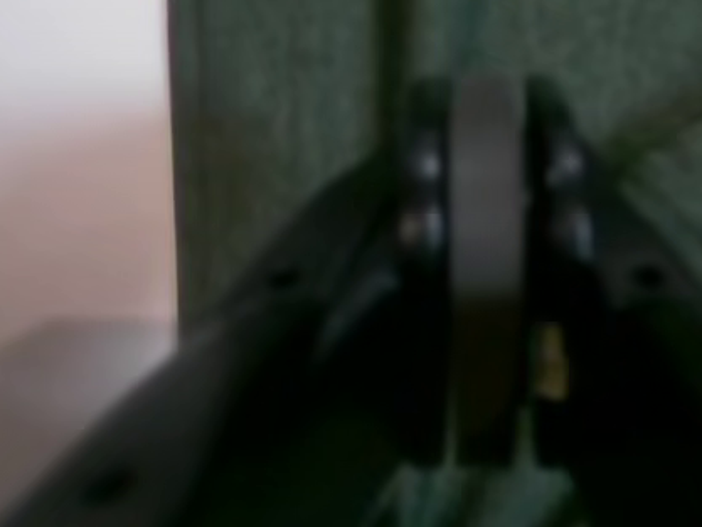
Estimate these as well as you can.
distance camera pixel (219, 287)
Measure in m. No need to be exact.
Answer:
0.17 m
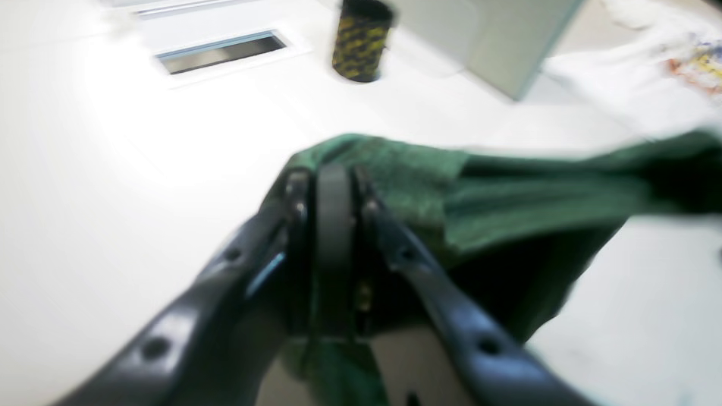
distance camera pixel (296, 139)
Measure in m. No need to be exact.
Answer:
0.47 m
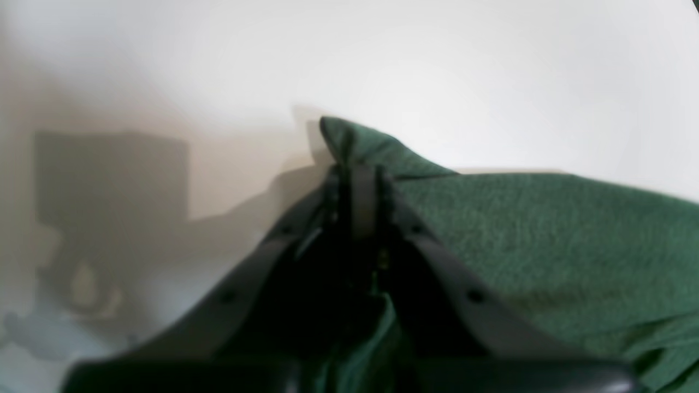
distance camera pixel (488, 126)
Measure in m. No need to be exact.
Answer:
0.13 m
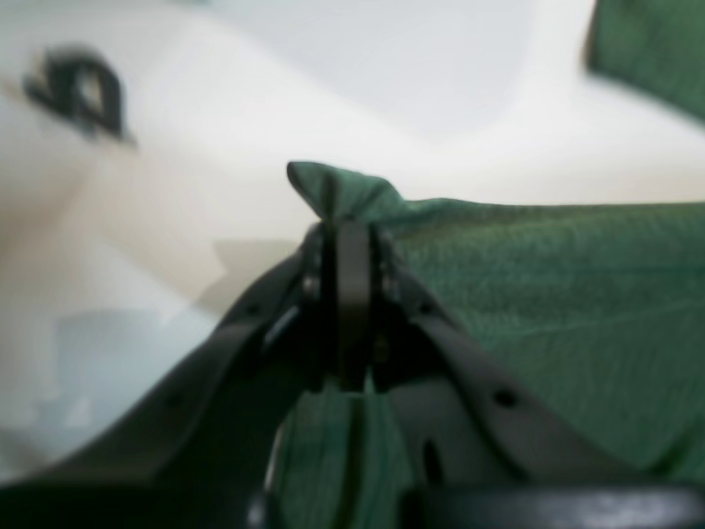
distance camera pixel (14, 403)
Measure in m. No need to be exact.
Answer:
0.20 m
